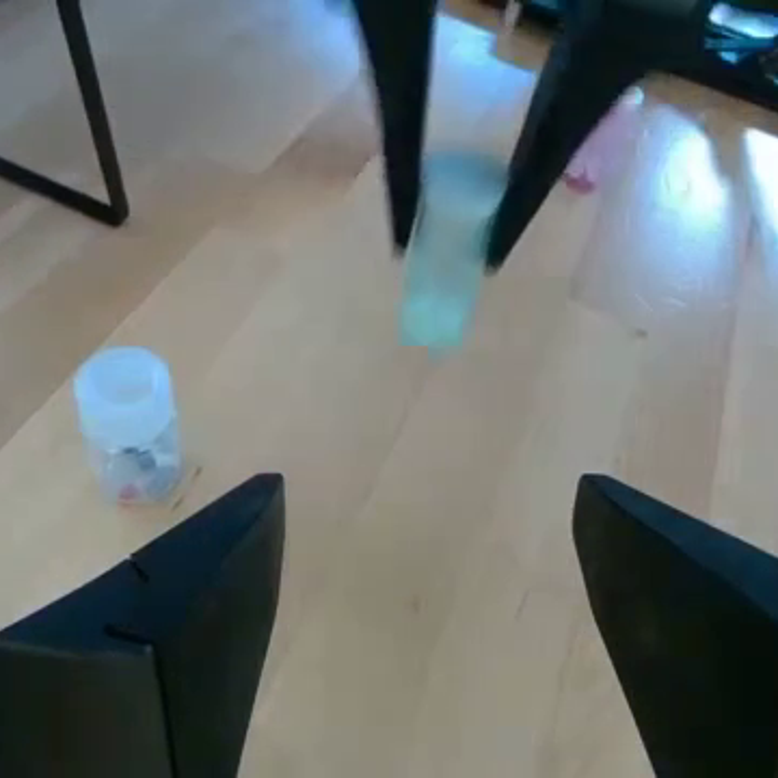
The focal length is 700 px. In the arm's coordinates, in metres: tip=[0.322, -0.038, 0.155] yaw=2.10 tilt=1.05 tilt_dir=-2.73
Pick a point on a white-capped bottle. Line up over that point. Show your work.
White-capped bottle: pixel (128, 422)
Spot straight below the gripper: (297, 755)
Gap right in the picture: about -0.070 m
Gap up in the picture: about 0.088 m
Picture right, in the arm's axes = (cos(yaw), sin(yaw)) = (cos(2.10), sin(2.10)) = (-0.505, 0.863)
Picture up, in the arm's axes = (-sin(yaw), cos(yaw)) = (-0.863, -0.505)
Move = gap right * picture right + gap up * picture up = -0.070 * (-0.505, 0.863) + 0.088 * (-0.863, -0.505) = (-0.041, -0.105) m
New position = tip + move = (0.322, -0.038) + (-0.041, -0.105) = (0.281, -0.143) m
Distance to move = sqrt((-0.041)^2 + (-0.105)^2) = 0.113 m
Lined up before moving (within 0.02 m)? 0.113 >= 0.02, so no
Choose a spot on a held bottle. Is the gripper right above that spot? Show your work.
Held bottle: pixel (439, 258)
Spot straight below the gripper: (297, 755)
Gap right in the picture: about 0.019 m
Gap up in the picture: about 0.107 m
Picture right, in the arm's axes = (cos(yaw), sin(yaw)) = (cos(2.10), sin(2.10)) = (-0.505, 0.863)
Picture up, in the arm's axes = (-sin(yaw), cos(yaw)) = (-0.863, -0.505)
Move = gap right * picture right + gap up * picture up = 0.019 * (-0.505, 0.863) + 0.107 * (-0.863, -0.505) = (-0.102, -0.038) m
New position = tip + move = (0.322, -0.038) + (-0.102, -0.038) = (0.220, -0.076) m
Distance to move = sqrt((-0.102)^2 + (-0.038)^2) = 0.109 m
Lined up (within 0.02 m)? 0.109 >= 0.02, so no
